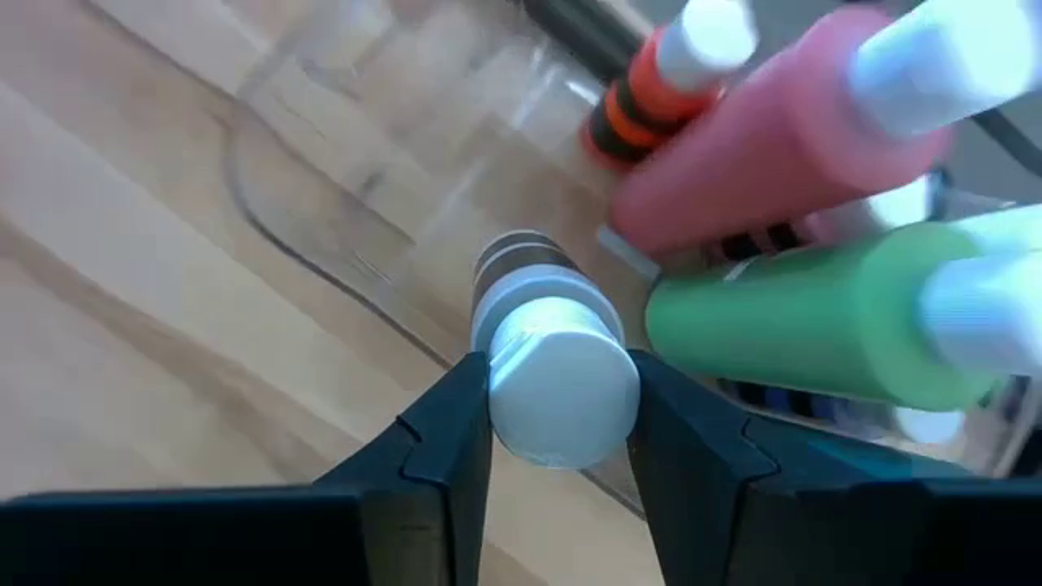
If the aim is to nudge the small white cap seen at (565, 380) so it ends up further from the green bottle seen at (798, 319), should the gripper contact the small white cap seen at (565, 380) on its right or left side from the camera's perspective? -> Right
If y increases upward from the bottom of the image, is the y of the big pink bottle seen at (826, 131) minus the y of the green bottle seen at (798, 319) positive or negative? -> Positive
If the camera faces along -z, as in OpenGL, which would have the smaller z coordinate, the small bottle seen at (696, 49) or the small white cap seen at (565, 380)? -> The small bottle
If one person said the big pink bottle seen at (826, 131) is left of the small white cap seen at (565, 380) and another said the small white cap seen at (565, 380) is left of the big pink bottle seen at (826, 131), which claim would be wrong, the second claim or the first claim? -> The first claim
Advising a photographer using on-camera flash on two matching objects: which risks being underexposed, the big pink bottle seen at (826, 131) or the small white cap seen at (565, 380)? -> The big pink bottle
